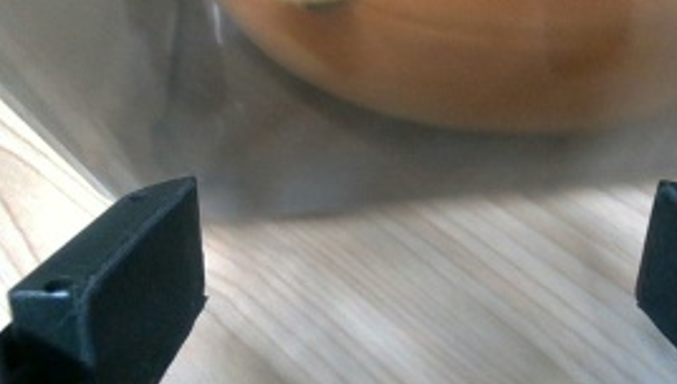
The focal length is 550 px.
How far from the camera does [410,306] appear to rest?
0.12 meters

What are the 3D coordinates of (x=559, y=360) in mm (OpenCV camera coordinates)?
(47, 36, 114)

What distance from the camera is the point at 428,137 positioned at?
0.15 m

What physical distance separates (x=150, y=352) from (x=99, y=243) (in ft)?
0.05

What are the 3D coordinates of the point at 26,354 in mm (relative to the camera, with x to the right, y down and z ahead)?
(-35, 18, 63)

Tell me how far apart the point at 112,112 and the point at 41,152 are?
0.02 m

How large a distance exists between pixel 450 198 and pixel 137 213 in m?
0.08

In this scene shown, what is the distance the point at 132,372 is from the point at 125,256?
15mm

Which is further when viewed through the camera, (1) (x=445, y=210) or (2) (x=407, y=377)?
(1) (x=445, y=210)

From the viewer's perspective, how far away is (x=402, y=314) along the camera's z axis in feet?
0.40

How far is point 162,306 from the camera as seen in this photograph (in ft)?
0.26

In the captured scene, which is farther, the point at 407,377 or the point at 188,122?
the point at 188,122

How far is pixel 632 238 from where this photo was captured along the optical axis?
5.05 inches

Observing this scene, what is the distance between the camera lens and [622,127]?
146 millimetres

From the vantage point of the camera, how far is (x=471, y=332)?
0.388 feet

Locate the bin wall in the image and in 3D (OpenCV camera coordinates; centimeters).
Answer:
[248,152], at (-2.4, -1.0, 14.7)

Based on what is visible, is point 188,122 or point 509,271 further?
point 188,122

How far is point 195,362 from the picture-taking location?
0.388 feet
